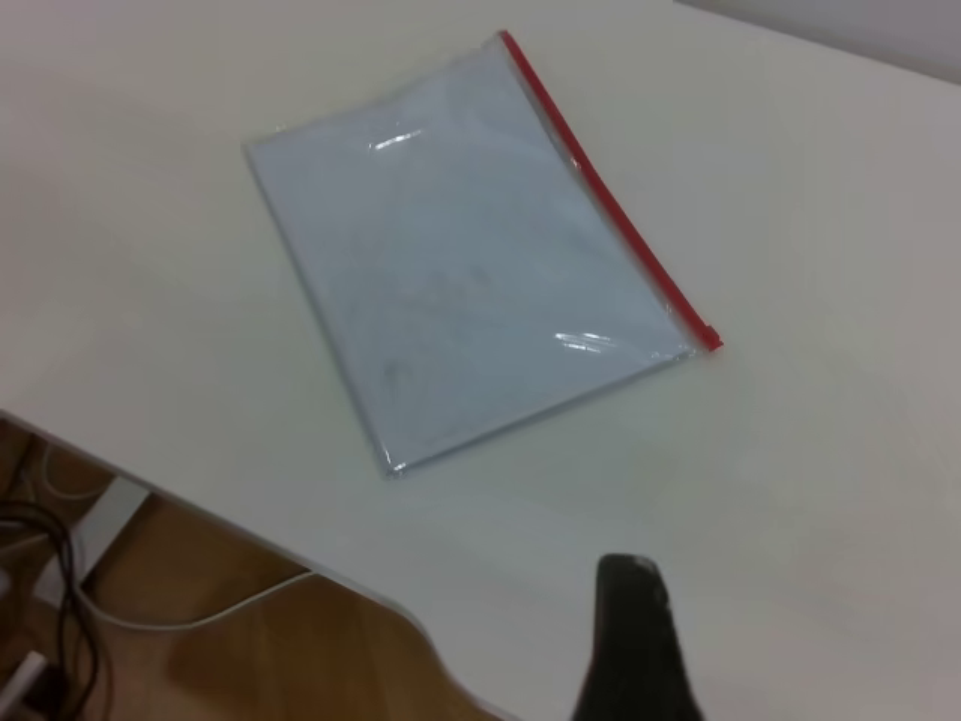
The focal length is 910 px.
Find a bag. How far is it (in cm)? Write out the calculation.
Position in the image: (464, 256)
Endpoints: (318, 317), (607, 191)
Span in pixels = √((607 - 318)² + (317 - 191)²) = 315 px
Real span ≈ 22.7 cm
Depth = focal length · real span / span in pixels = 910 · 22.7 / 315 = 65.6 cm
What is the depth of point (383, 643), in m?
1.25
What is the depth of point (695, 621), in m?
0.50
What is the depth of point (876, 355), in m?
0.59
